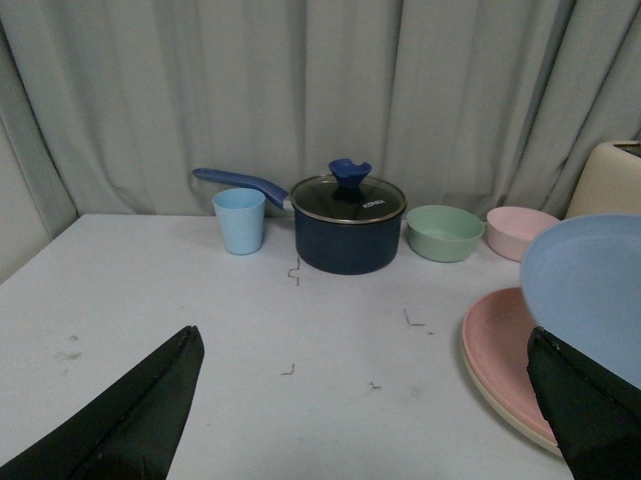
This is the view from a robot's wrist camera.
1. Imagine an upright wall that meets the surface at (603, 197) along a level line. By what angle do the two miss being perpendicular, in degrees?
88 deg.
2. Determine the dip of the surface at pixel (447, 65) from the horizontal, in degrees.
83 deg.
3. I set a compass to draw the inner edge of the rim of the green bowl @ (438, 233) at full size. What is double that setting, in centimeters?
11.2 centimeters.
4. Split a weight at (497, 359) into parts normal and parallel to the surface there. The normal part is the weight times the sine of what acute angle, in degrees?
81 deg.
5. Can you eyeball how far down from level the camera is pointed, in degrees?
29 deg.
